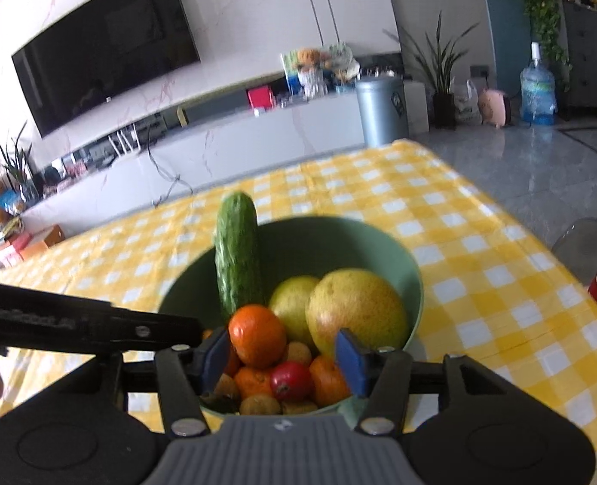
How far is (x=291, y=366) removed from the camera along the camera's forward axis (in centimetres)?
20.0

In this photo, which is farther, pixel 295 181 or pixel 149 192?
pixel 149 192

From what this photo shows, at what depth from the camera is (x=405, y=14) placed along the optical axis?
157.8 cm

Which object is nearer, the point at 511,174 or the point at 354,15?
the point at 511,174

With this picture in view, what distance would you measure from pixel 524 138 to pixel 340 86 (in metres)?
1.163

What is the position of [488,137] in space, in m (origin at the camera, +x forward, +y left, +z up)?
(1.596, -1.128, 0.631)

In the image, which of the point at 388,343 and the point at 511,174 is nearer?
the point at 388,343

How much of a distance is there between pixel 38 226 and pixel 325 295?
2.443 meters

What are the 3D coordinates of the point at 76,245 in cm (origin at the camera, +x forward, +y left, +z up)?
(59.5, 49.1, -0.1)

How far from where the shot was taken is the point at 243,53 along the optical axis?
5.400ft

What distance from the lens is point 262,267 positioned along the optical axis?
0.991ft

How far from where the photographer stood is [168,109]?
1.782 meters

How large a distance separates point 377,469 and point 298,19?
2034 millimetres

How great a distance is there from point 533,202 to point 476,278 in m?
1.086

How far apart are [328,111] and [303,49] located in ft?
1.426

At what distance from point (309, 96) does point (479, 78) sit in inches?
50.36

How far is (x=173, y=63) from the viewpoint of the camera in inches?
60.76

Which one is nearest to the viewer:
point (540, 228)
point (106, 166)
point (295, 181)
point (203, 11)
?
point (295, 181)

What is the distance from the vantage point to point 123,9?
127.4 cm

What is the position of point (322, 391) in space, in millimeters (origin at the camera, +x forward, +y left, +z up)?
(195, -16, -98)

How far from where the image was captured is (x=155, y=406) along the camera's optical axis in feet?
0.816

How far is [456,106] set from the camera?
171.2cm

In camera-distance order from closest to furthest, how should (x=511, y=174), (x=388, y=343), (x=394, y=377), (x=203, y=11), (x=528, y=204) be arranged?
1. (x=394, y=377)
2. (x=388, y=343)
3. (x=528, y=204)
4. (x=511, y=174)
5. (x=203, y=11)
